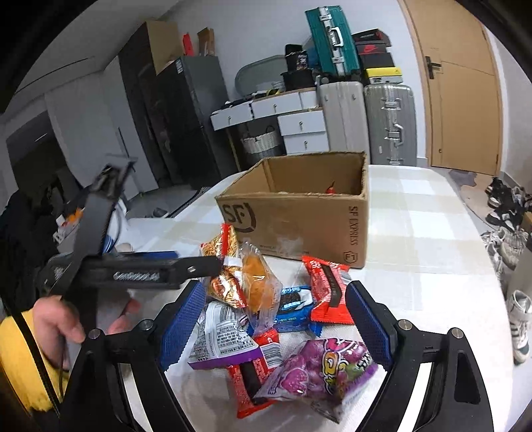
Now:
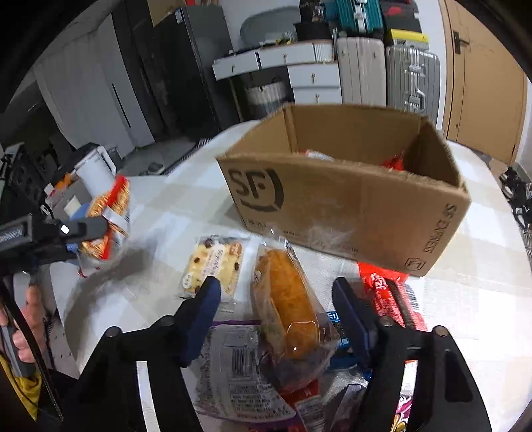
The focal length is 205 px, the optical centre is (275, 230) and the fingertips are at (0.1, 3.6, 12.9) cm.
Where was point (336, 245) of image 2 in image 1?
[293, 250]
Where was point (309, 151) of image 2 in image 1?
[283, 191]
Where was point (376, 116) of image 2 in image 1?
[327, 159]
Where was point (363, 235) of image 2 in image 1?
[308, 240]
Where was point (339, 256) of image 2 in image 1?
[299, 259]
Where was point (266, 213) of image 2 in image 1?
[247, 233]
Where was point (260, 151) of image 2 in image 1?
[243, 192]
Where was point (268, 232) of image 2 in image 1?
[245, 244]
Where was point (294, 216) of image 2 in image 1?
[263, 233]
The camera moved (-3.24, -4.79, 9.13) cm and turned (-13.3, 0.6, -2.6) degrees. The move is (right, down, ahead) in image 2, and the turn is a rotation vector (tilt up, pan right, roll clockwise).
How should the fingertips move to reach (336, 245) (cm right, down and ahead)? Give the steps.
Match in image 1: (293, 250)
Lens distortion: small
Without the rotation = (293, 250) rotated by (13.3, -0.6, 2.6) degrees = (291, 203)
Parallax in x = 291 - 336 = -45 px
Pixels from centre = 291 - 275 = 16 px
Depth = (focal length * move right - pixels from centre * move ahead) / parallax = (205 * (-3.24) - 16 * 9.13) / (-45) = (-664.2 - 146.08) / (-45) = -810.28 / (-45) = 18.0 cm
Right of the camera: about 5.6 cm
Down from the camera: about 1.4 cm
From the fingertips = (right, down, depth) - fingertips = (5.6, 1.4, 18.0) - (0.1, 3.6, 12.9) = (5.5, -2.2, 5.1) cm
Between the fingers? no
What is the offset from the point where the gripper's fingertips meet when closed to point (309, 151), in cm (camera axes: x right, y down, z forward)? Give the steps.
Match in image 1: (283, 191)
Lens distortion: too large to triangulate
Depth by eye: about 28.8 cm
Right of the camera: about 5.1 cm
Down from the camera: about -11.8 cm
From the fingertips = (right, down, depth) - fingertips = (5.1, -11.8, 28.8) - (0.1, 3.6, 12.9) = (5.0, -15.4, 15.9) cm
Between the fingers? no
